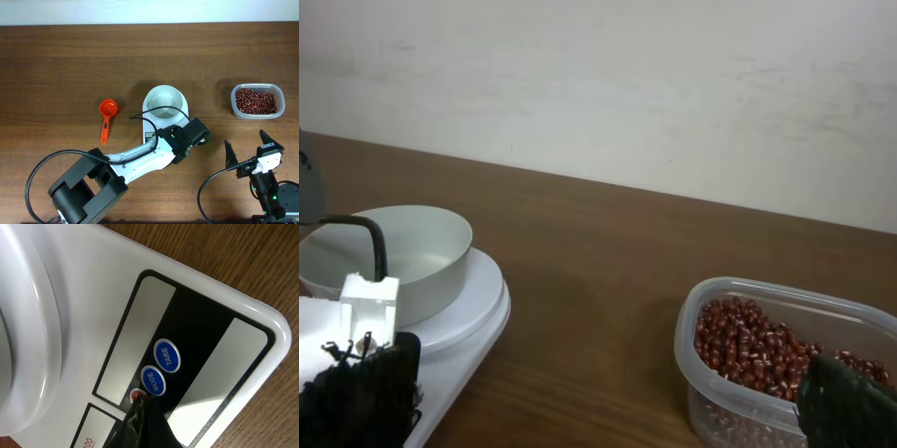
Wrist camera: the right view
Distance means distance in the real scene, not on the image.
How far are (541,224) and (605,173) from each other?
171mm

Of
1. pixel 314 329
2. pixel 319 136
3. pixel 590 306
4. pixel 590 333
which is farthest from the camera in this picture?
pixel 319 136

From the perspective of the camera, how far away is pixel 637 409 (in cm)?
29.0

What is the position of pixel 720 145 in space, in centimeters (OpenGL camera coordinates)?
(17.5, 11.3, -56.9)

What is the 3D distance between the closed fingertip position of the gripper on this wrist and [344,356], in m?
0.122

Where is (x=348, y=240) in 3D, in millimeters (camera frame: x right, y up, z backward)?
(-204, -14, -336)

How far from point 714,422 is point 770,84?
0.432m

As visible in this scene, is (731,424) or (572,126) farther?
(572,126)

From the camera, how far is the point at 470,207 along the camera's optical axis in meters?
0.553

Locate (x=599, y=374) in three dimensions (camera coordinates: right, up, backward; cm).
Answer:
(0.2, -11.8, -31.7)

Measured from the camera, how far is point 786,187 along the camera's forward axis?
567mm

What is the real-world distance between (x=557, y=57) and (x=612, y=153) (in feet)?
0.525

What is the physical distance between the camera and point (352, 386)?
2.95 inches

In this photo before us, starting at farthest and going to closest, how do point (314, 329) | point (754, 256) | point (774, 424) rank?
point (754, 256) → point (774, 424) → point (314, 329)

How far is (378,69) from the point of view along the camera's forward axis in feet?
2.256

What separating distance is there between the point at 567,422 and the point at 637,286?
0.550 ft

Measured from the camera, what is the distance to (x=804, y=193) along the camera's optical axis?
1.848 feet

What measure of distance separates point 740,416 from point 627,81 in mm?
466

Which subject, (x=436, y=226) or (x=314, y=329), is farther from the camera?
(x=436, y=226)

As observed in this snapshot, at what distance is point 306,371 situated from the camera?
0.526ft

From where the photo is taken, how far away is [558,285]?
0.413 metres

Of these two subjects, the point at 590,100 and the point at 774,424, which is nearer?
the point at 774,424

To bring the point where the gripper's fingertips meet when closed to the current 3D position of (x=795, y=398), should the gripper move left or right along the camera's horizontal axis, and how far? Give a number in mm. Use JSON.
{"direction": "right", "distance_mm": 119}

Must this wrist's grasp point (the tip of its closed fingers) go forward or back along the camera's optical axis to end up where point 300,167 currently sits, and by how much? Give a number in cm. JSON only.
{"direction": "forward", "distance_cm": 4.2}

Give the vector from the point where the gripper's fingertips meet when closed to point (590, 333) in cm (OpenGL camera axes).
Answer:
(-1.0, -6.2, -26.0)

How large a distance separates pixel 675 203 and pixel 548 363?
347 millimetres

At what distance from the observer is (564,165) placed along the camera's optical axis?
0.661 m
